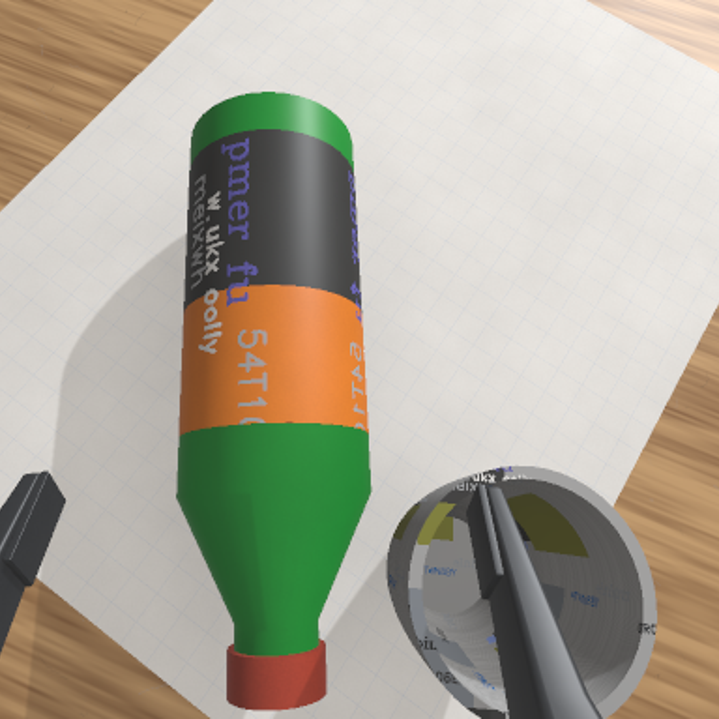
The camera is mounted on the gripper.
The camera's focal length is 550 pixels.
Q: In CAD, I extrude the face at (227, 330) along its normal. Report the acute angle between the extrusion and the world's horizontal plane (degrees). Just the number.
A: 66
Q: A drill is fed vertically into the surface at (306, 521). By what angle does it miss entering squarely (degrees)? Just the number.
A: 33
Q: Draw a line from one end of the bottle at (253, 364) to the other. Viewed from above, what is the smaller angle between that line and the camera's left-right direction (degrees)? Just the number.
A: 87
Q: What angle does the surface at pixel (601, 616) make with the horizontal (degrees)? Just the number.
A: 89
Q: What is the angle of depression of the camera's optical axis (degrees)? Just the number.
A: 73
